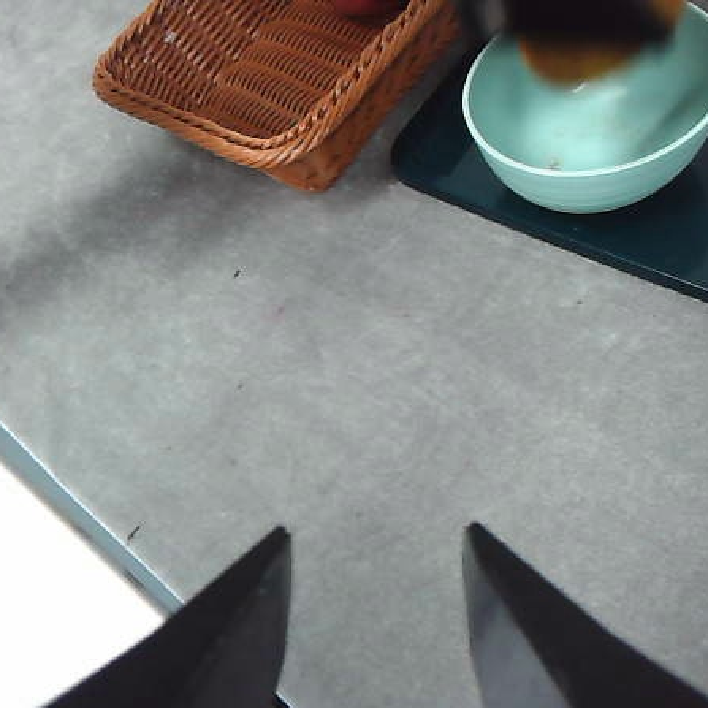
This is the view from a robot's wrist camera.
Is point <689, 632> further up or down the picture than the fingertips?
In the picture, point <689, 632> appears further down.
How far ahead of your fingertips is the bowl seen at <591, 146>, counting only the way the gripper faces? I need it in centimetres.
Roughly 29.8 cm.
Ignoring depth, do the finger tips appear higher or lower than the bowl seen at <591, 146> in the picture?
The finger tips are lower in the picture.
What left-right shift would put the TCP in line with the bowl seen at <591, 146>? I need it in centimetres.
Probably 11.6 cm right.
